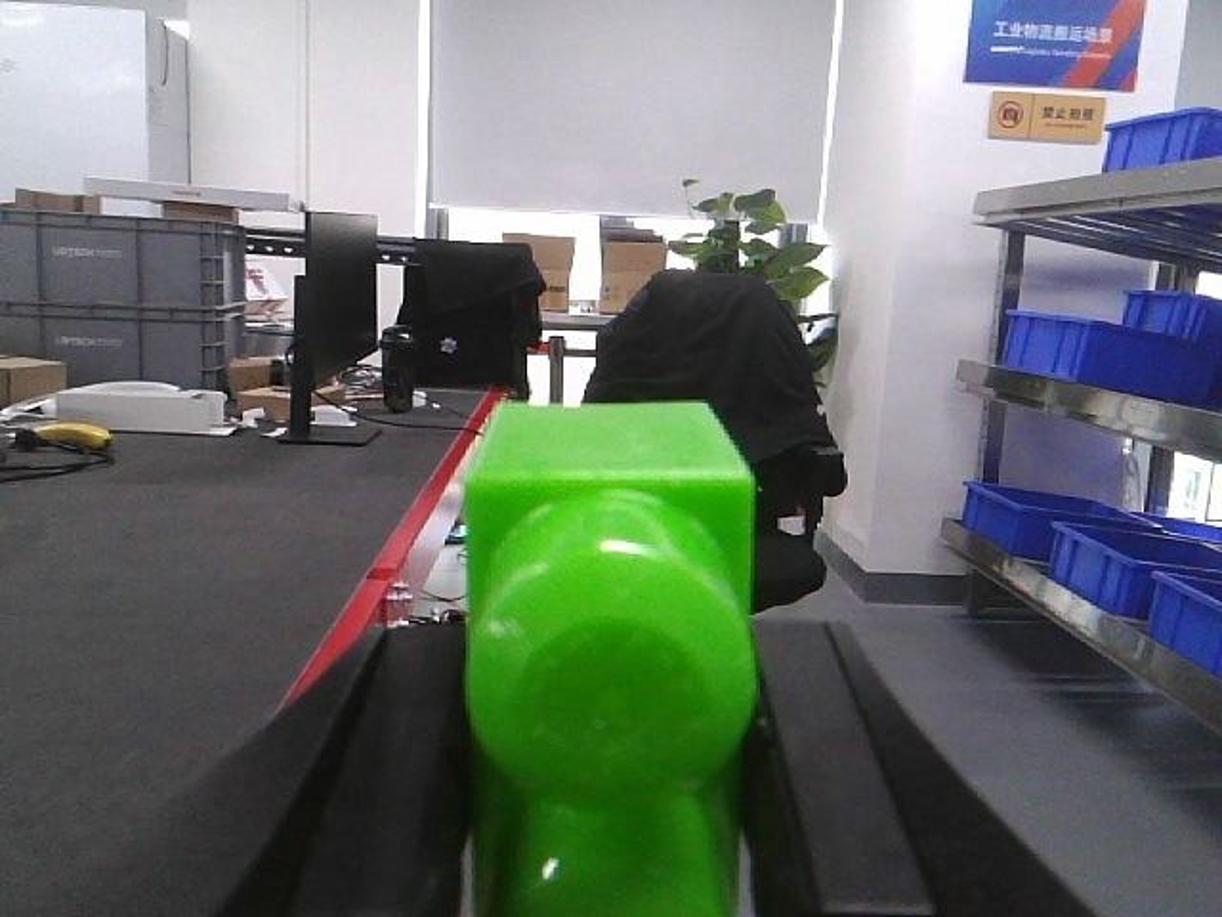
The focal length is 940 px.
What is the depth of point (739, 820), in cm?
9.8
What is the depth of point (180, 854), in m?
0.073
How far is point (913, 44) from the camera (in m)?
2.832
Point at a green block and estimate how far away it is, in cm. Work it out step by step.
Pixel: (608, 511)
Opposite edges: (468, 660), (753, 660)
Size in the image = 753 − 468 = 285 px
Actual size ≈ 2.7 cm
Distance from the camera = focal length × actual size / size in the image = 940 × 2.7 / 285 = 8.9 cm
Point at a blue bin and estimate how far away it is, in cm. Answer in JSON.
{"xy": [1180, 134], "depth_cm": 210.2}
